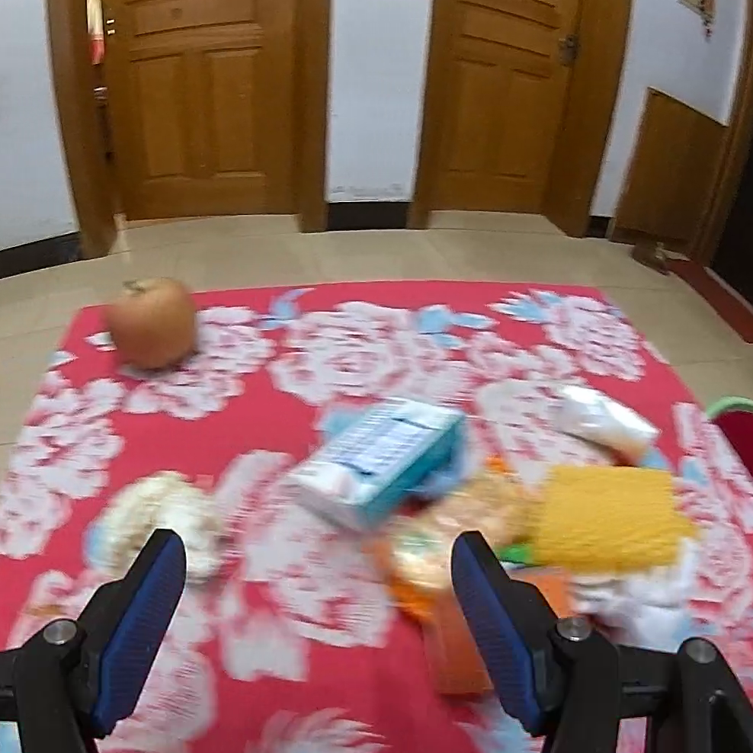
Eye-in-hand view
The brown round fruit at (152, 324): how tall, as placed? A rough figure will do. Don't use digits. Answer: Two inches
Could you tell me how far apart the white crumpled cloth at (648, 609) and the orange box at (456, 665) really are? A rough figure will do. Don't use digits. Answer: Four inches
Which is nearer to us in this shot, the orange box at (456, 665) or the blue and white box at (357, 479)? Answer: The orange box
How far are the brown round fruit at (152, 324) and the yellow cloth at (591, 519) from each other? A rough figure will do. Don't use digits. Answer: Eleven inches
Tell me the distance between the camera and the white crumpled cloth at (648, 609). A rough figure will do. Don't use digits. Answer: Seven inches
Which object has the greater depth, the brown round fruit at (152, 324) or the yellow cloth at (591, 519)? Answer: The brown round fruit
